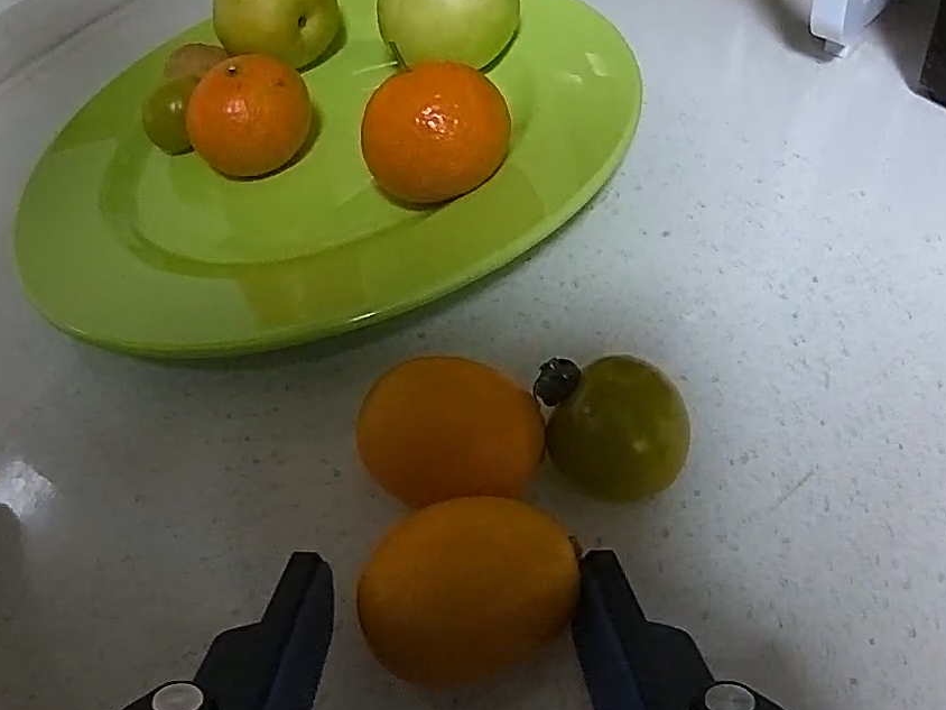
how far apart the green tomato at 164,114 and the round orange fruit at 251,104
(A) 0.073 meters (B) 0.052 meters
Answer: (B)
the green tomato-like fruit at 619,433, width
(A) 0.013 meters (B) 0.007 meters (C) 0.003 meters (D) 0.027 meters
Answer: (D)
